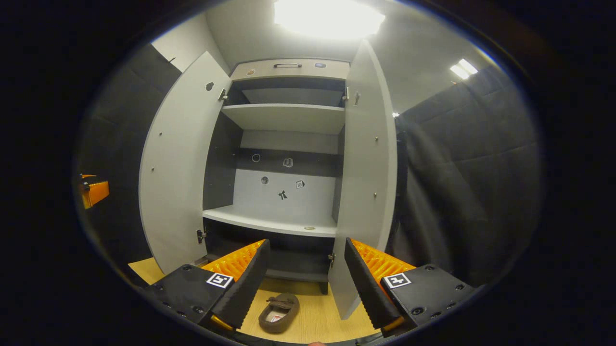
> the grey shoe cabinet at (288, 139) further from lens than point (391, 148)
yes
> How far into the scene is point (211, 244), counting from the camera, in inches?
18.0 inches
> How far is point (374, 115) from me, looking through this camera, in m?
0.249 metres
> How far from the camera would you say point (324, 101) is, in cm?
68.2 centimetres
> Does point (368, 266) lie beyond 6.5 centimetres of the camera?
yes
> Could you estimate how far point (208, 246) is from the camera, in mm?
431 millimetres
